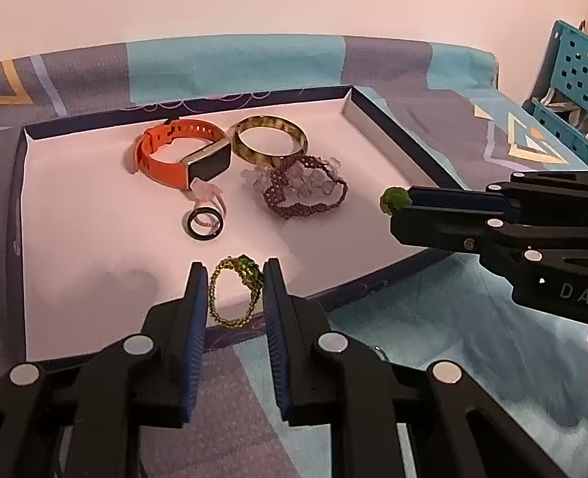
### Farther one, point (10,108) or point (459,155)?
point (459,155)

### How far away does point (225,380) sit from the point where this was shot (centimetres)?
17.6 cm

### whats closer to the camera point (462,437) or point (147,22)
point (462,437)

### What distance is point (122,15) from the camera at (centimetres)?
27.7 cm

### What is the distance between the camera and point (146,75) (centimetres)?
31.5 cm

